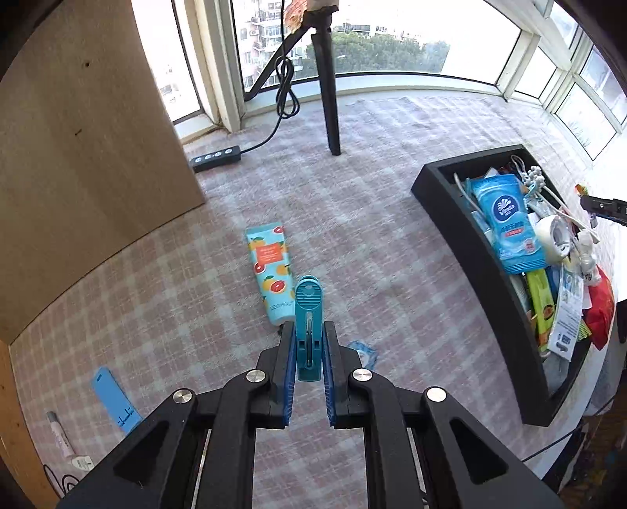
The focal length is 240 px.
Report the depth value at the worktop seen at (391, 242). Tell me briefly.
I'd estimate 0.238 m.
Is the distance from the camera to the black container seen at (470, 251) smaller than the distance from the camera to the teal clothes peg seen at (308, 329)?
no
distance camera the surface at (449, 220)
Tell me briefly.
0.237 m or so.
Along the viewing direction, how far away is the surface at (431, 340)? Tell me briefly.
0.203 m, roughly.
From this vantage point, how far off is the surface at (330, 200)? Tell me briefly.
Roughly 0.257 m.
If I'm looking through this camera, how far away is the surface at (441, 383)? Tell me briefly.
0.186 m, roughly.
